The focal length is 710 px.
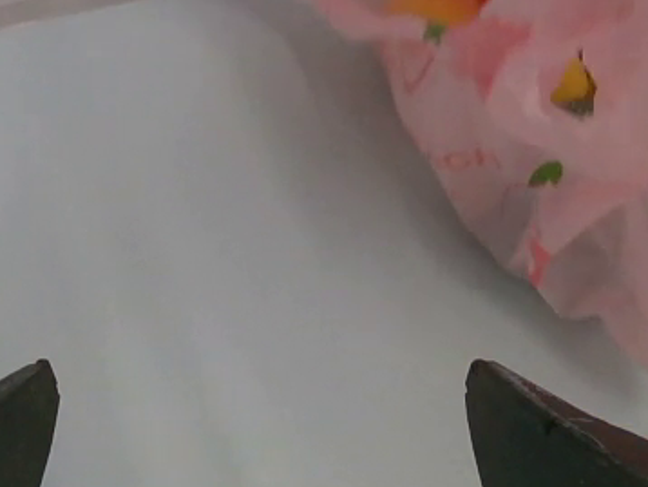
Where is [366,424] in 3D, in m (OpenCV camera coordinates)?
(0.025, 0.110, 0.425)

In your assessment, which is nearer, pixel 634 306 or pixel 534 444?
pixel 534 444

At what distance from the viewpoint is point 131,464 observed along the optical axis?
0.388m

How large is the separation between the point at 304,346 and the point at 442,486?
0.117 meters

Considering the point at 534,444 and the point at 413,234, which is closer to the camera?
the point at 534,444

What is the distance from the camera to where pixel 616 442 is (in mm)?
104

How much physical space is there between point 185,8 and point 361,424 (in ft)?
1.091

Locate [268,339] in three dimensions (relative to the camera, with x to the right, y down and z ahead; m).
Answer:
(-0.035, 0.060, 0.437)

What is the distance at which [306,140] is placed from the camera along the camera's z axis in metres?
0.506

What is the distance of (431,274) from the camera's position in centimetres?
47.9

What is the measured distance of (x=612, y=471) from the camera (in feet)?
0.301

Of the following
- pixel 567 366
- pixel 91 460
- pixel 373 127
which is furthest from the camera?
pixel 373 127

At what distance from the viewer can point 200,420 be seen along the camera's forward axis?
0.407 metres

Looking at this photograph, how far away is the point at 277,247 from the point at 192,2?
0.211 meters

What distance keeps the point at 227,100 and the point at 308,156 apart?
7.2 centimetres

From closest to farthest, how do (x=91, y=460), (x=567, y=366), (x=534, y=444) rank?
(x=534, y=444)
(x=91, y=460)
(x=567, y=366)

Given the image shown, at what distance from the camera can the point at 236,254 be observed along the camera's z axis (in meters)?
0.458

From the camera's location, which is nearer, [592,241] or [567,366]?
[592,241]

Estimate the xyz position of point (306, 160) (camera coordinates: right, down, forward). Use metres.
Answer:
(-0.013, -0.057, 0.499)

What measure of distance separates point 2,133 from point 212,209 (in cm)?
15.0

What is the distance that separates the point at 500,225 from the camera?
1.459 feet

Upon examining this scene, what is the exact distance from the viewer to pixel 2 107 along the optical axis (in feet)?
1.546

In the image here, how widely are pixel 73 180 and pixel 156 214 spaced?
2.36 inches
